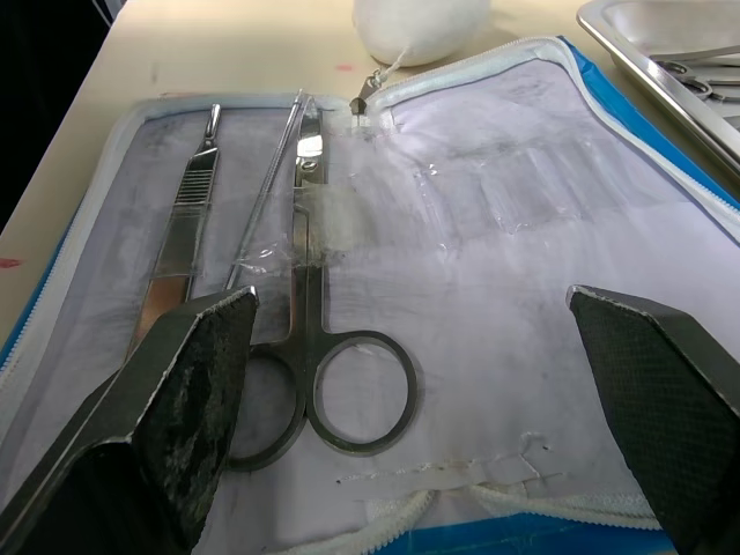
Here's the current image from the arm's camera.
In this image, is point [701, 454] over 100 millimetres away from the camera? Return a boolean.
False
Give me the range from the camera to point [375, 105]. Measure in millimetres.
172 millimetres
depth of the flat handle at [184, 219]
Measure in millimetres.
131 millimetres
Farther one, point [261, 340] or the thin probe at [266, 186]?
The thin probe at [266, 186]
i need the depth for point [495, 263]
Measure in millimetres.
116 millimetres
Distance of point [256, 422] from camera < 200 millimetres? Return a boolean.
True
